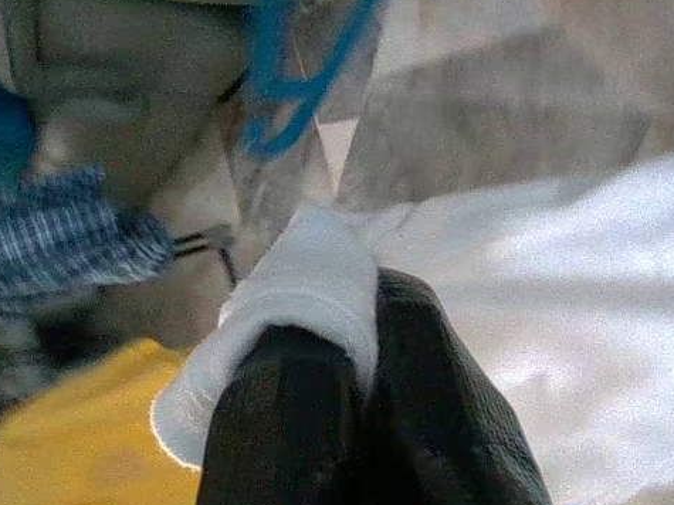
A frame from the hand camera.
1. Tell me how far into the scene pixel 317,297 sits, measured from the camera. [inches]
2.7
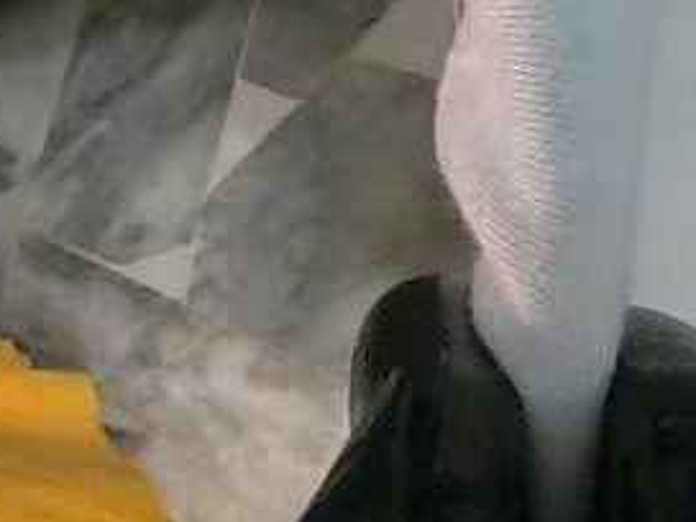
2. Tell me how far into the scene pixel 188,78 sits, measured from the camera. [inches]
47.8
